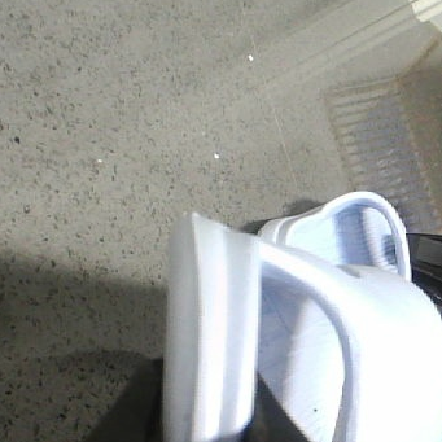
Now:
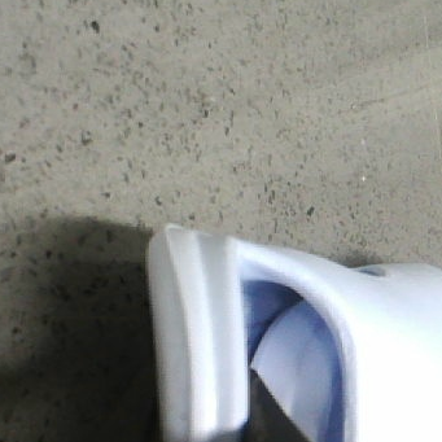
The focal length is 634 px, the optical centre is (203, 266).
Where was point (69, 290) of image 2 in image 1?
[37, 299]
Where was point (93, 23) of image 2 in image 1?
[16, 139]
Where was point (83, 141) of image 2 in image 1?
[26, 212]
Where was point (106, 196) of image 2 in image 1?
[46, 240]
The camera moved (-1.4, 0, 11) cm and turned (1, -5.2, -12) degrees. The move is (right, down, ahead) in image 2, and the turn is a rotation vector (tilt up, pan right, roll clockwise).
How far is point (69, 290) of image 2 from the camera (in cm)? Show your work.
Match in image 1: (37, 299)
Lens distortion: small
Without the rotation = (37, 299) rotated by (-1, 5.2, 12) degrees = (92, 281)
Disparity in x = 92 - 69 = 23 px
Pixels from centre = 92 - 203 = -111 px
Depth = (focal length * move right - pixels from centre * move ahead) / disparity = (634 * (-1.4) - (-111) * 11) / 23 = (-887.6 - (-1221)) / 23 = 333.4 / 23 = 14.5 cm
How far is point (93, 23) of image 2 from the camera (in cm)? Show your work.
Match in image 1: (16, 139)
Lens distortion: small
Without the rotation = (16, 139) rotated by (-1, 5.2, 12) degrees = (106, 124)
Disparity in y = 124 - 23 = 101 px
Pixels from centre = 124 - 266 = -142 px
Depth = (focal length * move down - pixels from centre * move ahead) / disparity = (634 * 0 - (-142) * 11) / 101 = (0 - (-1562)) / 101 = 1562 / 101 = 15.5 cm
